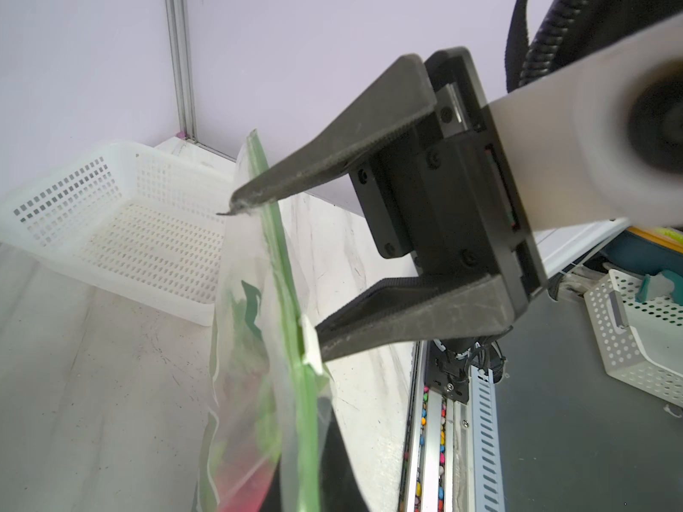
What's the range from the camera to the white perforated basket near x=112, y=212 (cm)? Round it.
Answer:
I'd estimate 51 cm.
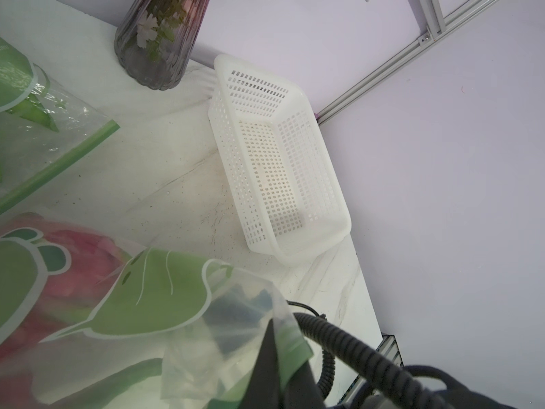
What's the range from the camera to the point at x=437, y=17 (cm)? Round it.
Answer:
I'd estimate 52 cm.
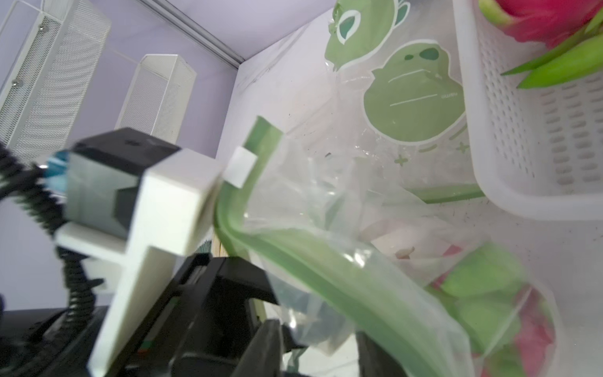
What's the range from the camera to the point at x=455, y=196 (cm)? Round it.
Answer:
I'd estimate 26 cm.
